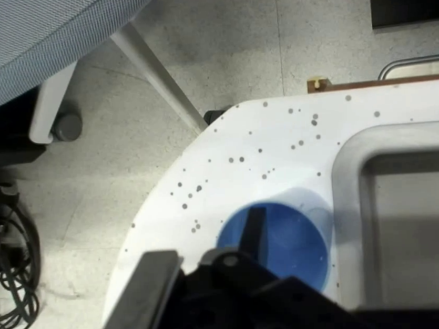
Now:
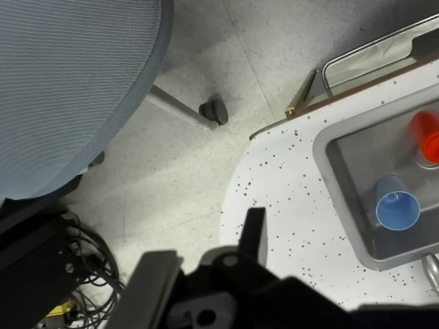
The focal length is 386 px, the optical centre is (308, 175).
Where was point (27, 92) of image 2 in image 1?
out of view
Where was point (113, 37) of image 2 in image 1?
out of view
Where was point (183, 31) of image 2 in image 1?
[222, 28]
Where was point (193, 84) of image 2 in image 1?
[210, 89]
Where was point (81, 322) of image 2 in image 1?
out of view
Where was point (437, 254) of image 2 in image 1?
out of view
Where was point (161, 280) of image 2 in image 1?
on the gripper
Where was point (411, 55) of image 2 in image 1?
out of view
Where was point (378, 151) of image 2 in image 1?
out of view
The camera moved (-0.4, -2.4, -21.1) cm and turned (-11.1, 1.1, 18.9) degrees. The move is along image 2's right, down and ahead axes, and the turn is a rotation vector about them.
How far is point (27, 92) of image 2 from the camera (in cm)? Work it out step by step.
Match in image 1: out of view, so can't triangulate
Depth by eye ≈ 51.2 cm
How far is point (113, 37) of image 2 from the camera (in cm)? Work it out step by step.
Match in image 1: out of view, so can't triangulate
Depth by eye ≈ 49.1 cm
